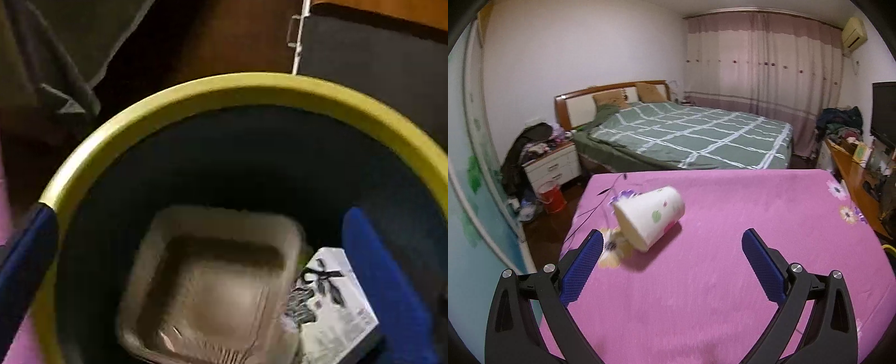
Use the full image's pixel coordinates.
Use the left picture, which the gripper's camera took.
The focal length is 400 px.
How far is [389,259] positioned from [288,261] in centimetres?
16.5

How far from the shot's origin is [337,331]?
241mm

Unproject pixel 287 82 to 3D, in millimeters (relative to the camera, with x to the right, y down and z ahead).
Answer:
(37, -56, 224)

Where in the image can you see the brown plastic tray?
(210, 294)

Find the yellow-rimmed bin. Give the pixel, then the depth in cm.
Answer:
(431,146), 20.5 cm

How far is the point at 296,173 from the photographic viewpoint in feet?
0.853

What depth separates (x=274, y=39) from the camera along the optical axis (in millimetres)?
1292

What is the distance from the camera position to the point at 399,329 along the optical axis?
0.081 meters

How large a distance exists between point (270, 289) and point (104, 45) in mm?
732

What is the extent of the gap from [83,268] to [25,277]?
12.1 cm

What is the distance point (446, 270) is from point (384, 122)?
9.2 centimetres

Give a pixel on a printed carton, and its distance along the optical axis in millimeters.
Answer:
[334, 321], 245 millimeters

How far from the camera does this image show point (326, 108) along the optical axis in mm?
226

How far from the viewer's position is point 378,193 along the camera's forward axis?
237mm

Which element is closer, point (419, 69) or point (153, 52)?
point (419, 69)

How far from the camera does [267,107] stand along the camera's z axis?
0.764 ft

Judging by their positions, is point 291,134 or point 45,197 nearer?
point 45,197

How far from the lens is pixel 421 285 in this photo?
0.081 meters

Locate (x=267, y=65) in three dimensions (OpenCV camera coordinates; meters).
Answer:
(0.143, -0.367, 1.233)

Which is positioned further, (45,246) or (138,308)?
(138,308)
